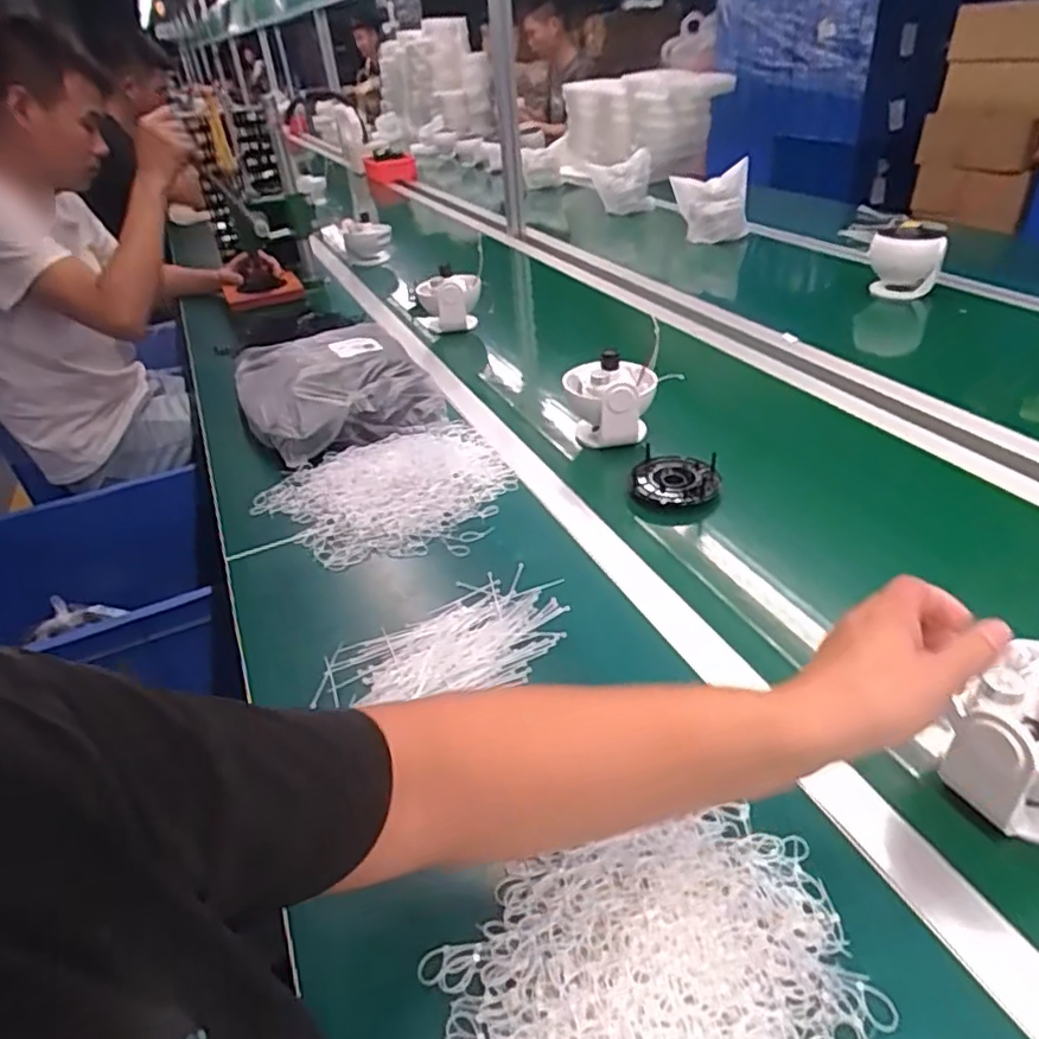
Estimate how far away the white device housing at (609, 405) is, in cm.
92.1
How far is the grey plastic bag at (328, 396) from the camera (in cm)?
105.7
